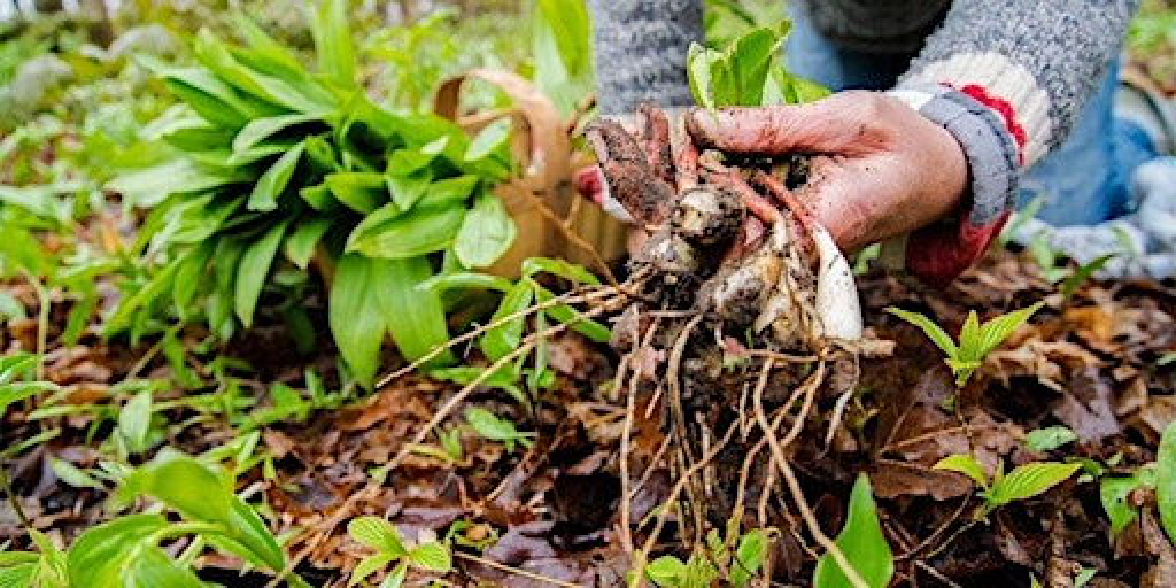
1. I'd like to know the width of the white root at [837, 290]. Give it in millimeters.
19
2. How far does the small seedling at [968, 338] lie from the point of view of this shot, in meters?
0.870
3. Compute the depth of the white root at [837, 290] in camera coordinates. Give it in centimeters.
79.3
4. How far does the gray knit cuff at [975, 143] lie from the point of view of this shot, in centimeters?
90.6
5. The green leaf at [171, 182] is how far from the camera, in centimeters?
122.7
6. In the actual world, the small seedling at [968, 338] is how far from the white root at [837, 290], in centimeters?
11.6
